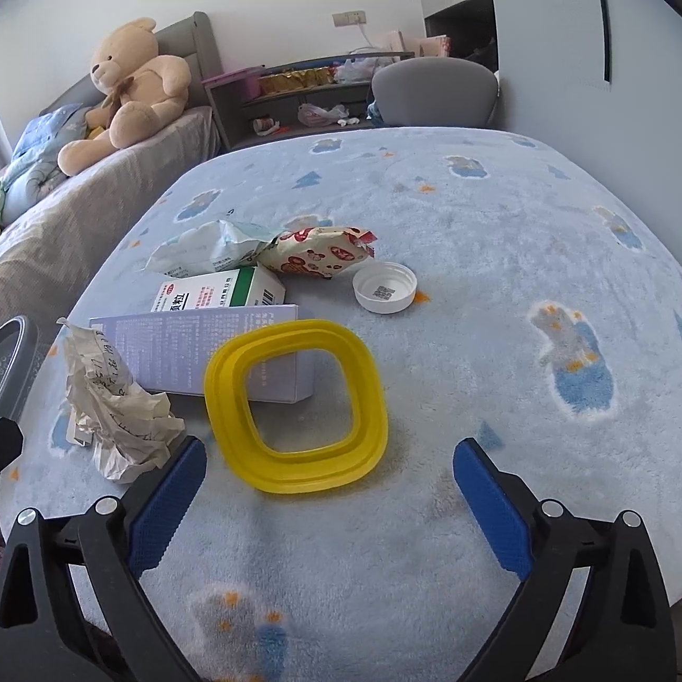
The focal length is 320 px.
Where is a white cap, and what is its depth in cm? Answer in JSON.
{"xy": [383, 287], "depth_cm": 20.9}
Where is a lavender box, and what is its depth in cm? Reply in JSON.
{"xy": [168, 349], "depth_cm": 15.3}
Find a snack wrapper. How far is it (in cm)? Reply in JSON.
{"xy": [322, 252], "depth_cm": 18.6}
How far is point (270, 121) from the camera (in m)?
1.197
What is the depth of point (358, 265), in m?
0.229
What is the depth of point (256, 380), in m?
0.141
